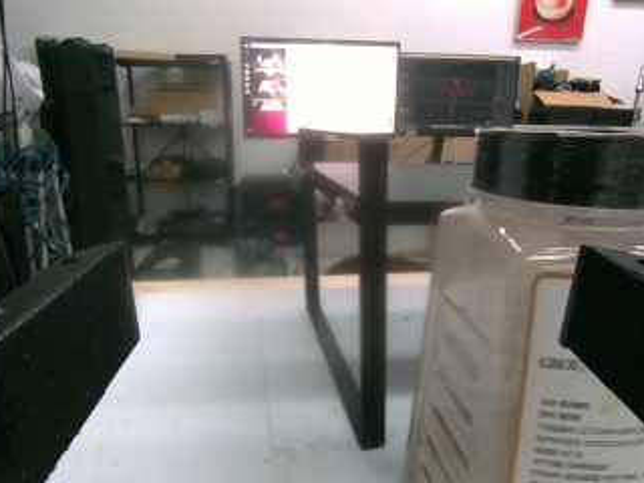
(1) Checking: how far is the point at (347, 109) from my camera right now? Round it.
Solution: Roughly 1.7 m.
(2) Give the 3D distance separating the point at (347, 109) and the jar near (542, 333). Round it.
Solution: 1.7 m or so.
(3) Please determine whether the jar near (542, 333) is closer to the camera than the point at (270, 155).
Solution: Yes
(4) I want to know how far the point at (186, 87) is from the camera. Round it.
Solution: Looks like 2.8 m.
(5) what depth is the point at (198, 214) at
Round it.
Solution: Estimated at 3.0 m.
